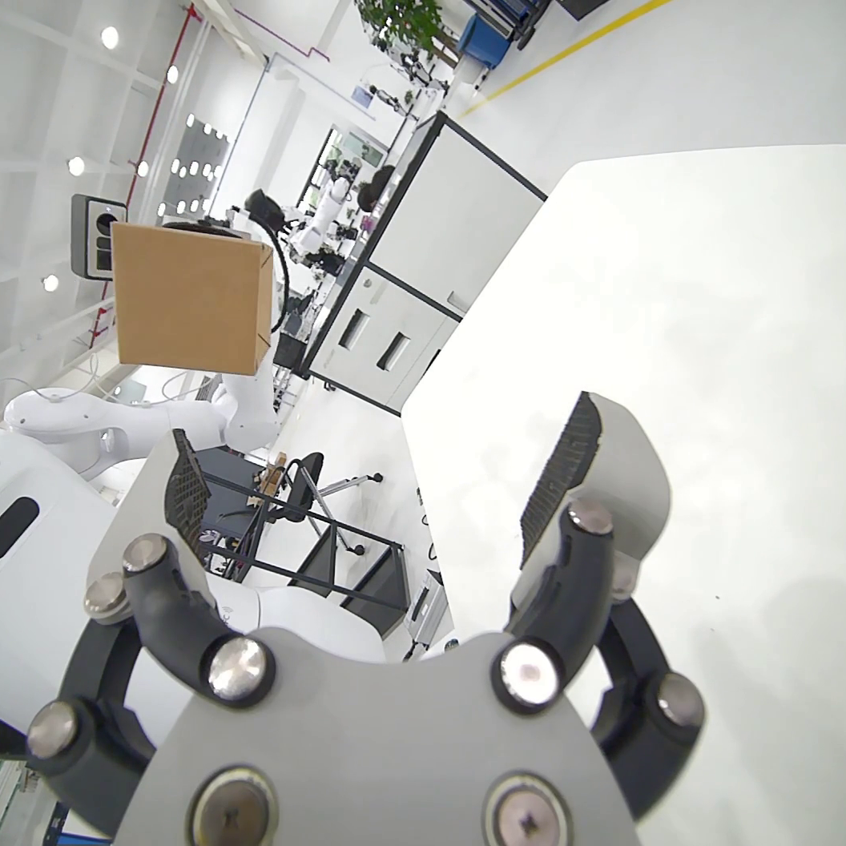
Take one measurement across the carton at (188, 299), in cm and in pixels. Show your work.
True size ≈ 7.8 cm
Edges: (182, 368), (195, 232)
Size in pixels = √((195 − 182)² + (368 − 232)²) = 137 px
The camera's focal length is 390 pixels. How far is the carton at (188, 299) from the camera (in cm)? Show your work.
Distance from the camera = focal length × true size / size in pixels = 390 × 7.8 / 137 = 22.2 cm
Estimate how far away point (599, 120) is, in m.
1.63
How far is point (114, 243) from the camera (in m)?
0.21
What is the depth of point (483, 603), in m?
0.43
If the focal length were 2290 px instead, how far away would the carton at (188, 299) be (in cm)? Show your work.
Distance from the camera = focal length × true size / size in pixels = 2290 × 7.8 / 137 = 130.4 cm
